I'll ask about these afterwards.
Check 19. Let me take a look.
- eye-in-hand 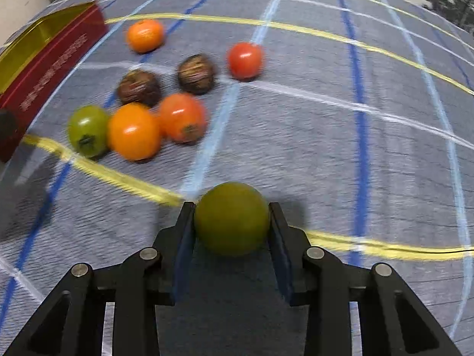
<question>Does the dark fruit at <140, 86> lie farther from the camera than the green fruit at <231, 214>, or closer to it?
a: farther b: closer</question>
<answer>a: farther</answer>
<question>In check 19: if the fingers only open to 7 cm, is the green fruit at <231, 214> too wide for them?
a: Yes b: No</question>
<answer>b: No</answer>
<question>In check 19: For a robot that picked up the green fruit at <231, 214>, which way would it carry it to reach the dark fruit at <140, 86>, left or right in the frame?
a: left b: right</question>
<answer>a: left</answer>
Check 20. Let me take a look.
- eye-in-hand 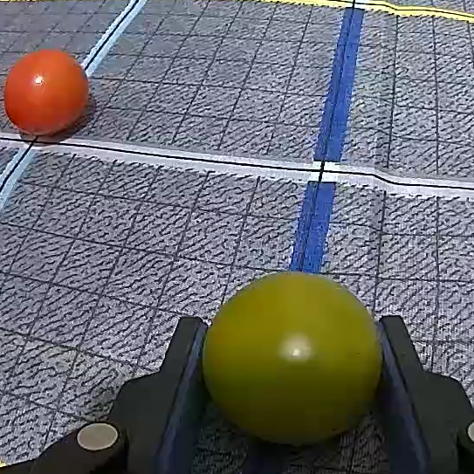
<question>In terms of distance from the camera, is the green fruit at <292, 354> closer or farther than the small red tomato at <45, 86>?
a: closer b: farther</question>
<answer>a: closer</answer>
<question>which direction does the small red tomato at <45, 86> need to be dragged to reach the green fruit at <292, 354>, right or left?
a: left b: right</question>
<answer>b: right</answer>
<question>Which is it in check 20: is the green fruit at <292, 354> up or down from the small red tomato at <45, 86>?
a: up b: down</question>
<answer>b: down</answer>
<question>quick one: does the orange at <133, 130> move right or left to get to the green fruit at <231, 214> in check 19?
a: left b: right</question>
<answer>b: right</answer>
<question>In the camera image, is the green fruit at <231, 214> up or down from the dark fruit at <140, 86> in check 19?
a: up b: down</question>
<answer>b: down</answer>
